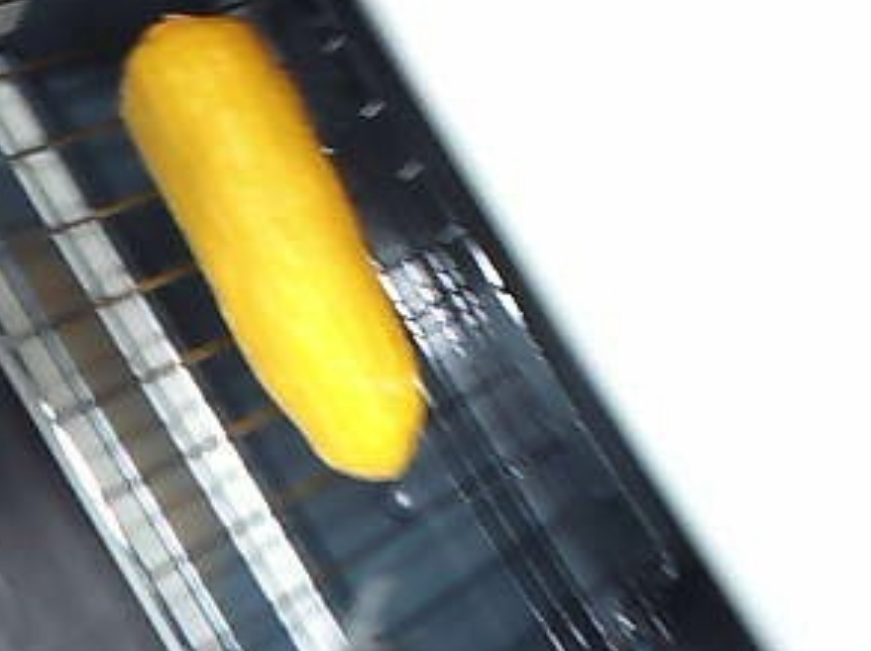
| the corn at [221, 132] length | 13.4 cm |
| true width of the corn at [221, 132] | 4.2 cm |
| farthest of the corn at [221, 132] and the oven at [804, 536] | the corn |
